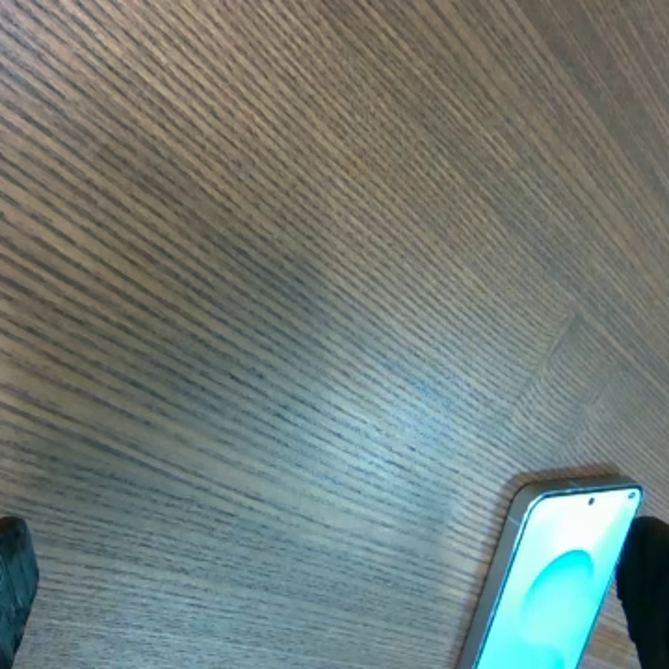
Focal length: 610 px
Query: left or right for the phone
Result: Right.
